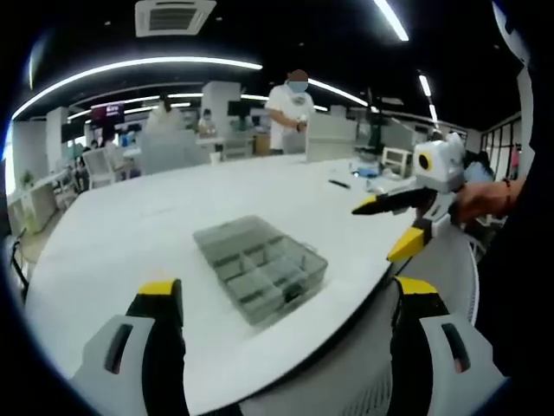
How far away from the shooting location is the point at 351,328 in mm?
226

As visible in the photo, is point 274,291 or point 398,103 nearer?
point 274,291

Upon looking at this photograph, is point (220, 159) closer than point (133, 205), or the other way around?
point (133, 205)

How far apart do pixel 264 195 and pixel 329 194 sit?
262 millimetres

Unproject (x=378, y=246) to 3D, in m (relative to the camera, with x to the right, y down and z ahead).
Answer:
(0.237, 0.111, 0.414)

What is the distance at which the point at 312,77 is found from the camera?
408.0cm

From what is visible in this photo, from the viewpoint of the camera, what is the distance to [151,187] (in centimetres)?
71.9

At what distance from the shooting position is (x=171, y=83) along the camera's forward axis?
3387 millimetres

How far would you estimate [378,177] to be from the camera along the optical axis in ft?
3.500

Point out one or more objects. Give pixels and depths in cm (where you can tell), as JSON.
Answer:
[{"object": "white bench", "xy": [130, 226], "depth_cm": 40.8}, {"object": "compartment box", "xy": [260, 264]}]

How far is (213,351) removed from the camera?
0.174 m

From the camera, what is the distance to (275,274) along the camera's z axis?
0.329m

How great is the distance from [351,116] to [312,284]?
5595mm

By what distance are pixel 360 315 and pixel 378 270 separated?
4.78 inches

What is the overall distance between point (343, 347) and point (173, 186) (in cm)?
84.9

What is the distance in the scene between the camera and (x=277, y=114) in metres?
1.478

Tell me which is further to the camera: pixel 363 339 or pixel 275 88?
pixel 275 88

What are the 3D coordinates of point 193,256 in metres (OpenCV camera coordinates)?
(-0.197, 0.116, 0.352)
